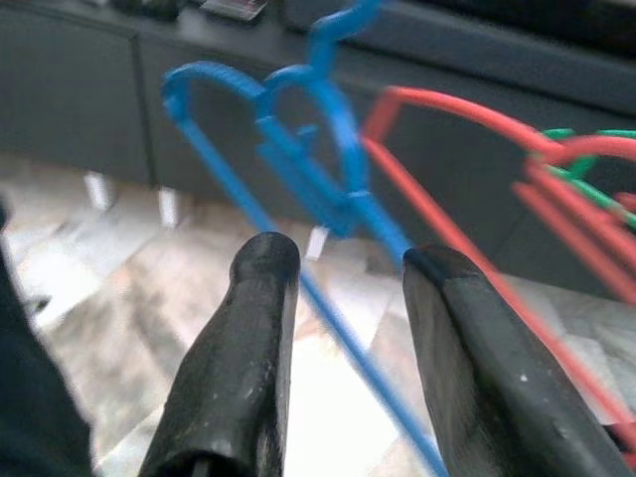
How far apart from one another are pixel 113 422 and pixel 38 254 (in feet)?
1.579

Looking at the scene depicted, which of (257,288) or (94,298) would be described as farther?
(94,298)

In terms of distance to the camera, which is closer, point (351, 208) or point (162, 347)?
point (351, 208)

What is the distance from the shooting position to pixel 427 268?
0.085 meters

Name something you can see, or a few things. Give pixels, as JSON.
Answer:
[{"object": "blue hanger", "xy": [297, 169]}]

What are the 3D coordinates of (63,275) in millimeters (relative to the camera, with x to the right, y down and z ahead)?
(-617, 81, 951)

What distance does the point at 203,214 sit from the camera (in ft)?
3.843

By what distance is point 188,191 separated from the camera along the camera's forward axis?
895 mm

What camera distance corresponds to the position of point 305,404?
0.850 m

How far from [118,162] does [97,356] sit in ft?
1.348

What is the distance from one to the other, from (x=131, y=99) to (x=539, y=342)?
2.741 ft

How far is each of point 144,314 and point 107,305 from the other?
86 mm

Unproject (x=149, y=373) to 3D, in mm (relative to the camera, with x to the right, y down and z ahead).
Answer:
(-361, 274, 836)

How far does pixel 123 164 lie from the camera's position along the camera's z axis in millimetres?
864

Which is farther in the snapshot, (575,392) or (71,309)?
(71,309)

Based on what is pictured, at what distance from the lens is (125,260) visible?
1.008m

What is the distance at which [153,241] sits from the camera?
1.066m

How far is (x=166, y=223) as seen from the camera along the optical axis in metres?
1.115
